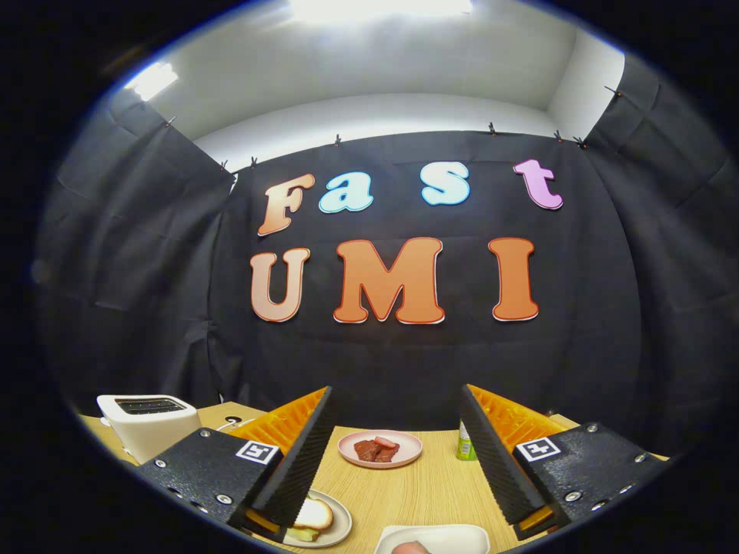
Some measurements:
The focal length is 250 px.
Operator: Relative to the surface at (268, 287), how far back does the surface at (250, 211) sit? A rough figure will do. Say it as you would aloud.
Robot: Seventeen centimetres.
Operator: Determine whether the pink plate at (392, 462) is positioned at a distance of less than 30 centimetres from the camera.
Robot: No.
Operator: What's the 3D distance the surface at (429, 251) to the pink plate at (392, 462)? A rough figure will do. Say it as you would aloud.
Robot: Seventy-one centimetres.
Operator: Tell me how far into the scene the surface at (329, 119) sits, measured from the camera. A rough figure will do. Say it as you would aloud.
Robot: One hundred twenty-nine centimetres.
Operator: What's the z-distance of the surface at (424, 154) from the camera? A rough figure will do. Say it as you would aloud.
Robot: Ninety-seven centimetres.
